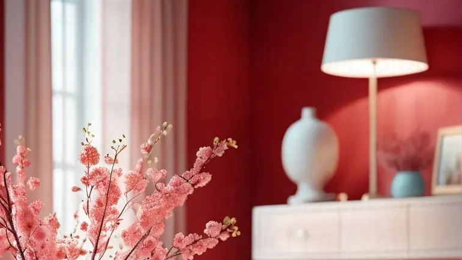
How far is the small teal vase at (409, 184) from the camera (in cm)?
445.7
